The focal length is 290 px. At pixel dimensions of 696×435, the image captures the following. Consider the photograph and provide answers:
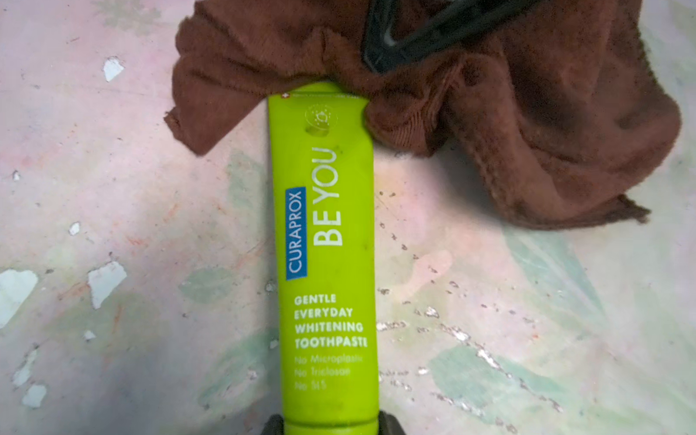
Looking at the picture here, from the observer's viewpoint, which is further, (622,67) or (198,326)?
(622,67)

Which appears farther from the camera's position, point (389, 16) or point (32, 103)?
point (32, 103)

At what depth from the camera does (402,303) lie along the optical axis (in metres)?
0.108

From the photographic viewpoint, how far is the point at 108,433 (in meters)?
0.086

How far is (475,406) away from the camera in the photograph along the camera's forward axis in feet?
0.324

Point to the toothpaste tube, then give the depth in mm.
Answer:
[325,262], 92 mm

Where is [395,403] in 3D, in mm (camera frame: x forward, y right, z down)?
(96, 16, 60)

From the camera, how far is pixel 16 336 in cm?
9.4

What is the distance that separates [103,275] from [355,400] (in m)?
0.101

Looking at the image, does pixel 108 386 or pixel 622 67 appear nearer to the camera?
pixel 108 386

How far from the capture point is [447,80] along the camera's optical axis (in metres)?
0.110

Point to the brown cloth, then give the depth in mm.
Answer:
[533, 109], 123 mm

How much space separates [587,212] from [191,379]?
159mm

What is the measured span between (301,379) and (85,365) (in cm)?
7.9

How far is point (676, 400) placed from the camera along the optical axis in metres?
0.105

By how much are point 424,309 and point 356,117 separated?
0.238 ft

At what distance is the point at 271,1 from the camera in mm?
119

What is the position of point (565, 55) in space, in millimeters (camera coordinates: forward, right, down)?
(116, 77, -53)

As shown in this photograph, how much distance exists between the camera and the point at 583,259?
0.120 metres
